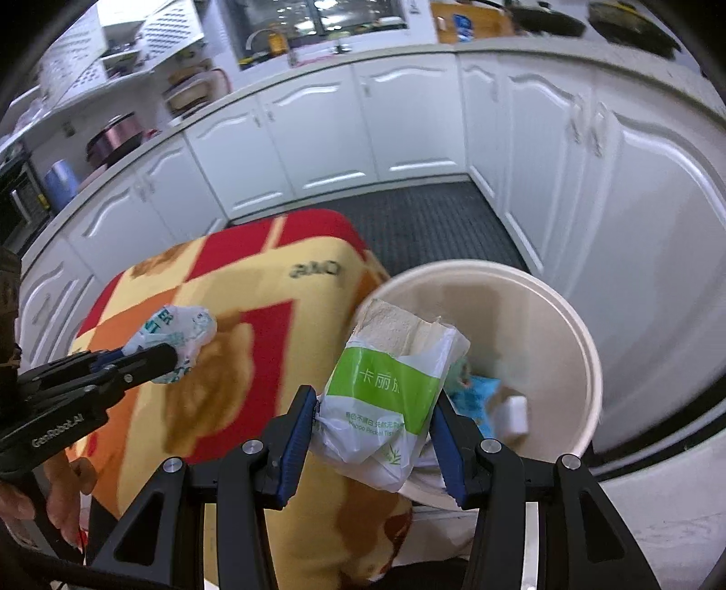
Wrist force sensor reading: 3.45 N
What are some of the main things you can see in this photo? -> White cabinets, patterned tablecloth, round bin, crumpled packet, gripper
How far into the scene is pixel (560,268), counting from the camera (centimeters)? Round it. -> 59 cm or so.
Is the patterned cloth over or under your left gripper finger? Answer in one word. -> Under
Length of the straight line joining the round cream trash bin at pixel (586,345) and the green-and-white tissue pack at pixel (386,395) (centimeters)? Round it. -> That's roughly 24 cm.
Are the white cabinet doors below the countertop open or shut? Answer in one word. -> Shut
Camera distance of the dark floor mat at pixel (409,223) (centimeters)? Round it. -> I'd estimate 116 cm.
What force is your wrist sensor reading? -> 3.45 N
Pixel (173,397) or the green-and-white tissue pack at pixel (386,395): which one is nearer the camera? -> The green-and-white tissue pack at pixel (386,395), I think.
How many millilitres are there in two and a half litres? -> 2500 millilitres
